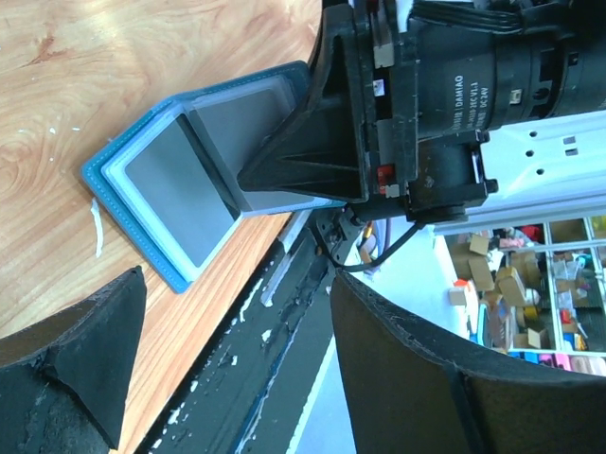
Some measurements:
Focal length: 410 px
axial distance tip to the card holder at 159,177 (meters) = 0.093
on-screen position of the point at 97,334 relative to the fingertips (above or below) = below
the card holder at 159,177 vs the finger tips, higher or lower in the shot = higher
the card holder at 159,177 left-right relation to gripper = left
